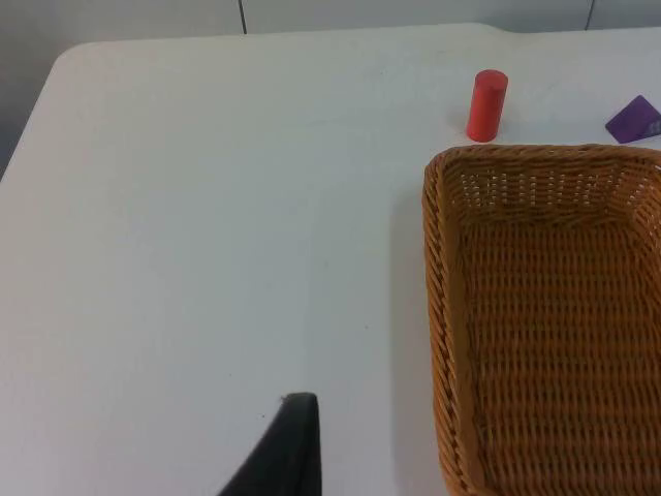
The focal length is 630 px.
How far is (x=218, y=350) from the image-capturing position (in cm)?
46.4

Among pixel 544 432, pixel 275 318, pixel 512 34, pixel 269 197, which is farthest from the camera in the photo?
pixel 512 34

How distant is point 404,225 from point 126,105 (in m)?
0.333

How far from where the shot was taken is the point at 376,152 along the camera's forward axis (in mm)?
608

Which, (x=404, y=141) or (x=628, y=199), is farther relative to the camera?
(x=404, y=141)

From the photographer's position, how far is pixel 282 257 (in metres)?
0.522

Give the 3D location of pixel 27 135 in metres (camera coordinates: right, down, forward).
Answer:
(-0.307, -0.124, 0.640)

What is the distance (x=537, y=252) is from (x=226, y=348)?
0.256 m

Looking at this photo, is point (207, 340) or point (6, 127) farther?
point (6, 127)

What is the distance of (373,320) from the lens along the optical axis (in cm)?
47.7

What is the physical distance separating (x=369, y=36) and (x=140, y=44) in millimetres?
268

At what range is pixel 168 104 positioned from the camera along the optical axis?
0.669 meters

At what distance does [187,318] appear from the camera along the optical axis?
484 millimetres

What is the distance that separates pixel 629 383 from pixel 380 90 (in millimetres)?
390

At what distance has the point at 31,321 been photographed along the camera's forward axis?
19.14 inches

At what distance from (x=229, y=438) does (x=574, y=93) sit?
49.3 cm

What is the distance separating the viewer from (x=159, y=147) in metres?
0.622

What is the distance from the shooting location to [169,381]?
1.470 ft

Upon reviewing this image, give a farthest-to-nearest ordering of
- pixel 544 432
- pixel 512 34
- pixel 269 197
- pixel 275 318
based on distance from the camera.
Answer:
pixel 512 34, pixel 269 197, pixel 275 318, pixel 544 432

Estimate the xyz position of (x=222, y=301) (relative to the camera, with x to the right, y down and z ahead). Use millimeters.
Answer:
(-87, 33, 494)

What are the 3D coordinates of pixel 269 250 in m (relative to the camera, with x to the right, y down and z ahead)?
(-0.055, -0.007, 0.528)

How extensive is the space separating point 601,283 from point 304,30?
47.3 cm

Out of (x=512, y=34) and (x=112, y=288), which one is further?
(x=512, y=34)
